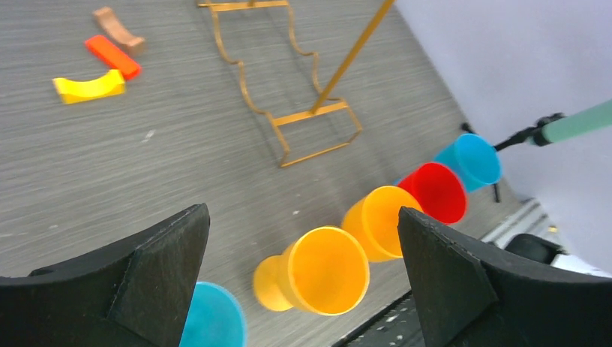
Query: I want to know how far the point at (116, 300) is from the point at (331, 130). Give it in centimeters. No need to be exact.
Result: 53
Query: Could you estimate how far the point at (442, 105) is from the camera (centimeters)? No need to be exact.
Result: 75
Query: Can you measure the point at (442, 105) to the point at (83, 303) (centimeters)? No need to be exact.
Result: 80
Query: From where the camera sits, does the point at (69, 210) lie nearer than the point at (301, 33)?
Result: Yes.
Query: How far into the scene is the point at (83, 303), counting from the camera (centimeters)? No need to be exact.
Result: 7
